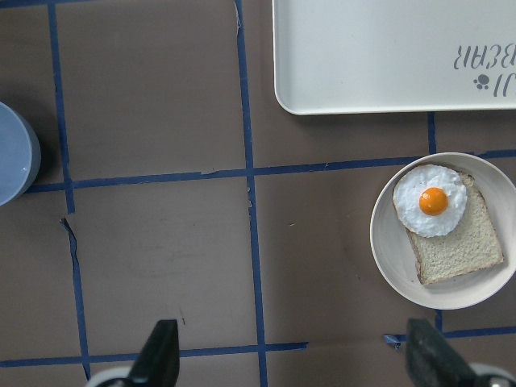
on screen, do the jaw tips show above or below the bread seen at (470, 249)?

below

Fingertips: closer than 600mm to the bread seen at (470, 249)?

yes

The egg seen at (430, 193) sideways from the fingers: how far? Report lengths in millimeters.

193mm right

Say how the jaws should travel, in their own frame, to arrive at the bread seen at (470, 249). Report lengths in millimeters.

252mm right, 47mm down, 313mm forward

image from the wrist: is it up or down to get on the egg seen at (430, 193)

up

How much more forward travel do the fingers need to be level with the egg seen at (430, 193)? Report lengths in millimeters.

302mm

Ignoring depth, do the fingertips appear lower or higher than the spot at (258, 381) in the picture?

higher

